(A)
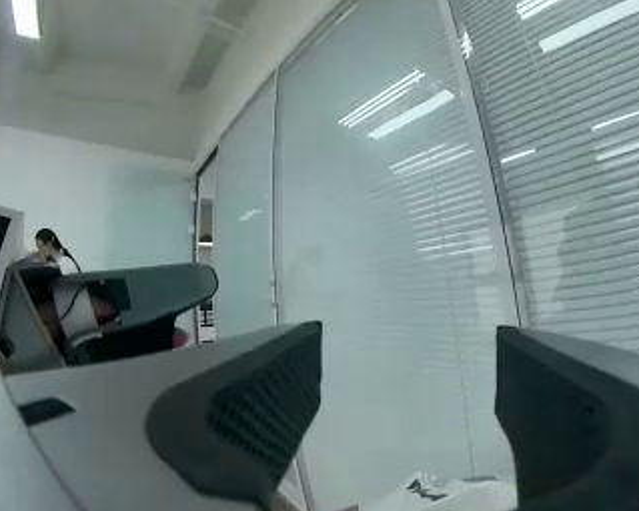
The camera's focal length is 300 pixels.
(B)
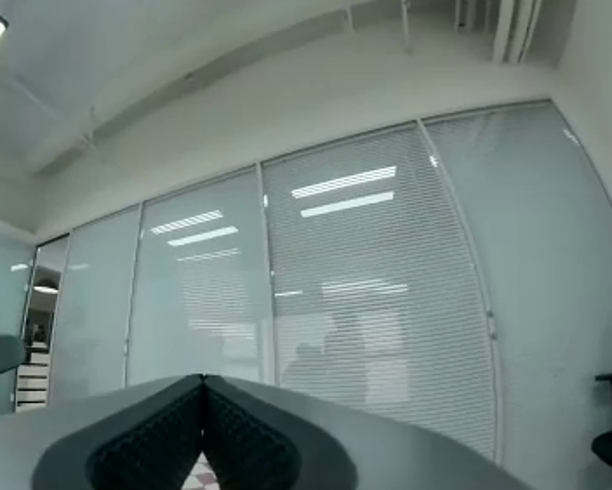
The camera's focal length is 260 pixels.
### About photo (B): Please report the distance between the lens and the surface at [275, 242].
162.2 centimetres

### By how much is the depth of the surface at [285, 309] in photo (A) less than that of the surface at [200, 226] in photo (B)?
34.2 centimetres

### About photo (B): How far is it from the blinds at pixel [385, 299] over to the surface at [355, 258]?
27.1 centimetres

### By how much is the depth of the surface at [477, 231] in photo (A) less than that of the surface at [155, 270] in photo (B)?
107.2 centimetres

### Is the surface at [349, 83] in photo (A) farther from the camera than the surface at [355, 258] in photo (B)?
Nope

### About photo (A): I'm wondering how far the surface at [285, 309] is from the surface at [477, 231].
98.7 centimetres

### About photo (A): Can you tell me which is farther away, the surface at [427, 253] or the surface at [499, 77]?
The surface at [427, 253]

